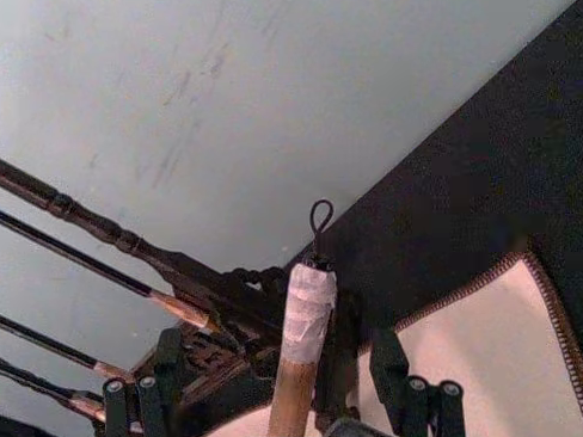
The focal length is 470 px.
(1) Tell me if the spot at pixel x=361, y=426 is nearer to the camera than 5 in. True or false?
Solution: False
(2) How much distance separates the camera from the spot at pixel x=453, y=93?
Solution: 13.8 in or so.
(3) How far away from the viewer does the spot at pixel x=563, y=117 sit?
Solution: Roughly 10.0 in from the viewpoint.
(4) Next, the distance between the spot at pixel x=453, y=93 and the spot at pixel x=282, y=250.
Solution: Somewhere around 9.0 in.
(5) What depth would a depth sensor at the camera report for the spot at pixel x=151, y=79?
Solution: Depth: 14.4 in.
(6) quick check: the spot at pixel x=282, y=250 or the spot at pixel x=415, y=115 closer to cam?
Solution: The closer one is the spot at pixel x=415, y=115.
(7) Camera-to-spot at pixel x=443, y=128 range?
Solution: 13.9 in or so.
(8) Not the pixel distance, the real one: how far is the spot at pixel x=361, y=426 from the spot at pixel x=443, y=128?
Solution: Close to 9.0 in.
